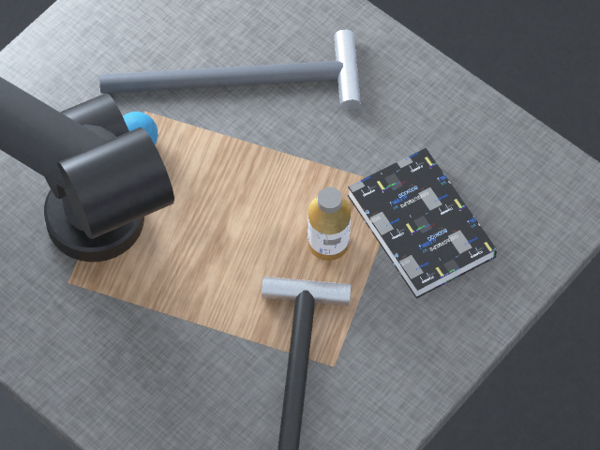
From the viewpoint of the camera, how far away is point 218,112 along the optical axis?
273.8 centimetres

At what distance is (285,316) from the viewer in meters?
2.593

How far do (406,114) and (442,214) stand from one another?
169 millimetres

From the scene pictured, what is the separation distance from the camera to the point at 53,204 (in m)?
2.629

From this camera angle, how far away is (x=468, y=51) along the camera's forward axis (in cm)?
379.4

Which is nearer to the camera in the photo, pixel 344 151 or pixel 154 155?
pixel 154 155

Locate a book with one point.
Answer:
(421, 222)

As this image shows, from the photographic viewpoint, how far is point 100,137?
2.388 metres

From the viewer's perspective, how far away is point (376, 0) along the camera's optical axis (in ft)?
12.625

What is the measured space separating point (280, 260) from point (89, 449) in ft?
1.132

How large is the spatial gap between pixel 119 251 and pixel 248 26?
385mm

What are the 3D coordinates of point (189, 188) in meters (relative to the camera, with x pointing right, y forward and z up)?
(-0.142, 2.681, 0.047)

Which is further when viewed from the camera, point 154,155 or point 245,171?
point 245,171

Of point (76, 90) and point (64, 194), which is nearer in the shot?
point (64, 194)

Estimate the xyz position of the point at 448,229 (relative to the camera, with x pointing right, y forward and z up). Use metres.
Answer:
(0.188, 2.626, -0.005)

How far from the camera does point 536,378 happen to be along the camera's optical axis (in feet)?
11.414

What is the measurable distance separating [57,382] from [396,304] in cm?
43.1

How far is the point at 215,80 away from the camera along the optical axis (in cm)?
273.7
